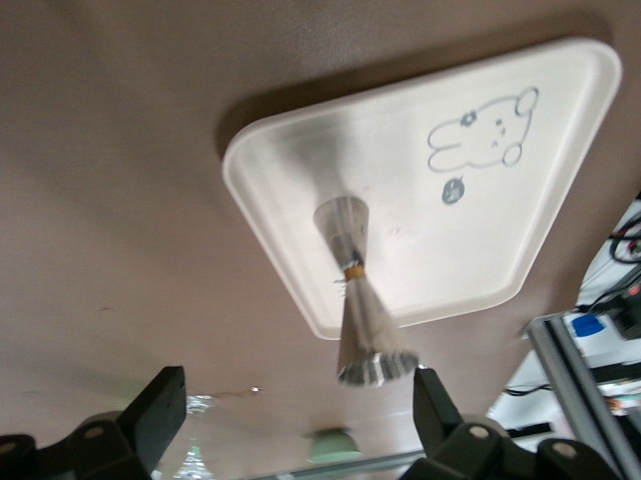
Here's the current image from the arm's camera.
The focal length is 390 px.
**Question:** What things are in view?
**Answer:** Tray, metal jigger, black gripper fingers, metal bars, cables, green object

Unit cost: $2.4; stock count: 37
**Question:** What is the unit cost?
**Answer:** $2.4

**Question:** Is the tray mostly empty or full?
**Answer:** The tray is mostly empty.

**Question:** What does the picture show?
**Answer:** A metal double-ended jigger is in front of a white tray with a cartoon drawing on a brown surface, with black gripper fingers at the bottom edge.

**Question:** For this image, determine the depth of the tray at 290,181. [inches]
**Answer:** 9.6 in

